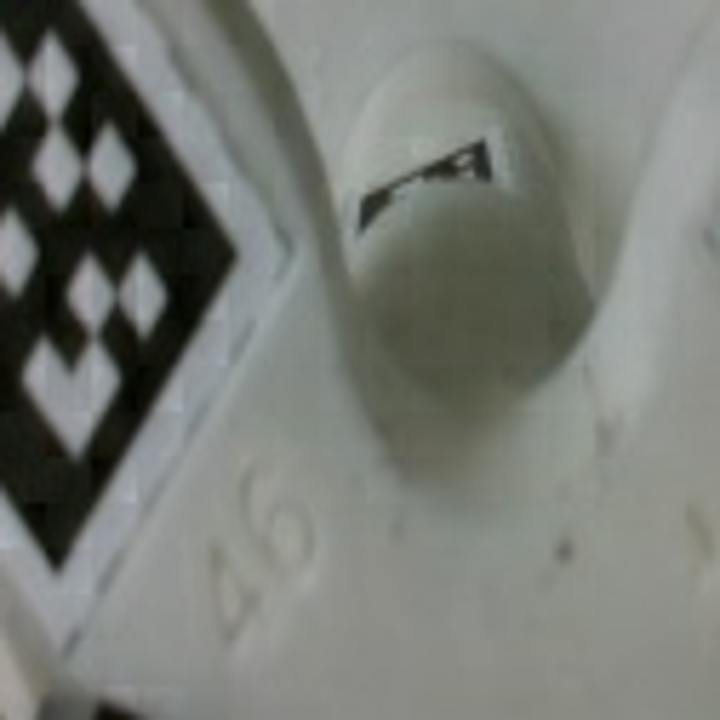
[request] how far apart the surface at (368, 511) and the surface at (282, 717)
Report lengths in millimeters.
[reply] around 13 mm
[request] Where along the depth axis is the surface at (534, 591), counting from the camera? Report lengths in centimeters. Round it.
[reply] around 7 cm
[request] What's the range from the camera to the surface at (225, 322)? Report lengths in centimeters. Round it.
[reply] around 6 cm
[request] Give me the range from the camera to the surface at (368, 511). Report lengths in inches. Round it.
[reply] around 3 in
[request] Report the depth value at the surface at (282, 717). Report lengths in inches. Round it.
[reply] around 3 in
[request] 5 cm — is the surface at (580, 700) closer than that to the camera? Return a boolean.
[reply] false
